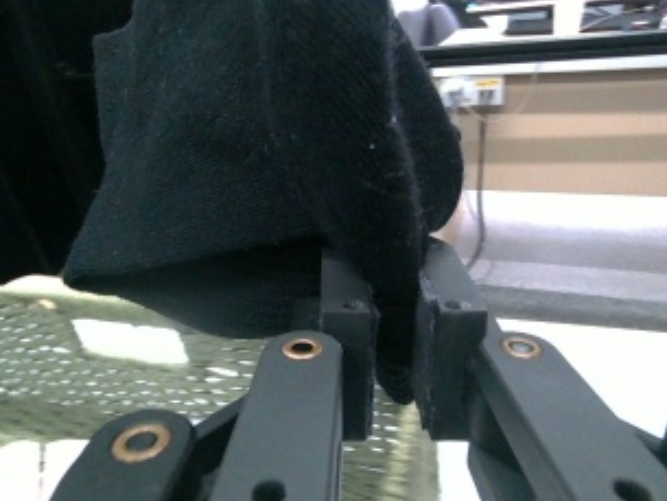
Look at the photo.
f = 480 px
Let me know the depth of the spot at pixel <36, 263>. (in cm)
140 centimeters
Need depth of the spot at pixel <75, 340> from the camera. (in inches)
12 inches
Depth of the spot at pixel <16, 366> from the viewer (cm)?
35 centimeters
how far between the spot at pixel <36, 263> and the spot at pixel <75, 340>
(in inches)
51 inches
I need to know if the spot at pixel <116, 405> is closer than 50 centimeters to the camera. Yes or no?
yes
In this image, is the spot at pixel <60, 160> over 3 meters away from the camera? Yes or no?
no
